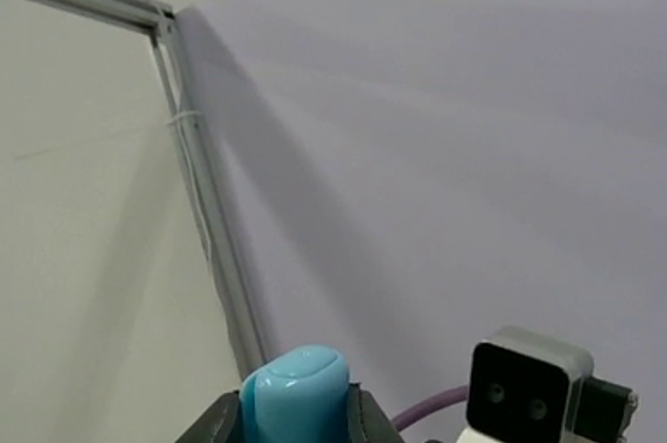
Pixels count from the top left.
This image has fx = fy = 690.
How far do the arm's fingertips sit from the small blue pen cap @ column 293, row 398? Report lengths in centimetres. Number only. 1.6
